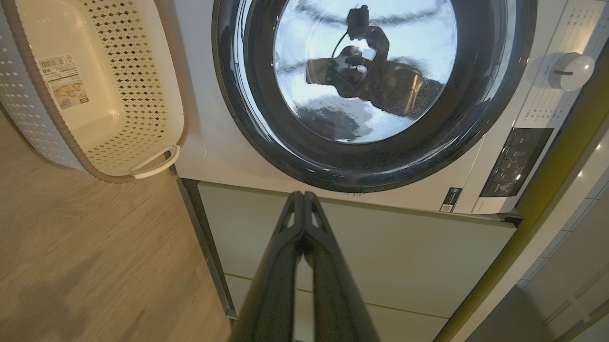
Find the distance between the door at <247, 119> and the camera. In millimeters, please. 444 millimeters
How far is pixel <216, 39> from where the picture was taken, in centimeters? 38.7 centimeters
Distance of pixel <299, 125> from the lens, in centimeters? 46.4 centimeters
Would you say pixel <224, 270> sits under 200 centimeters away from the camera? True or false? true
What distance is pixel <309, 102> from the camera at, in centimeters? 45.0 centimeters
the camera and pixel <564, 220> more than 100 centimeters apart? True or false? false
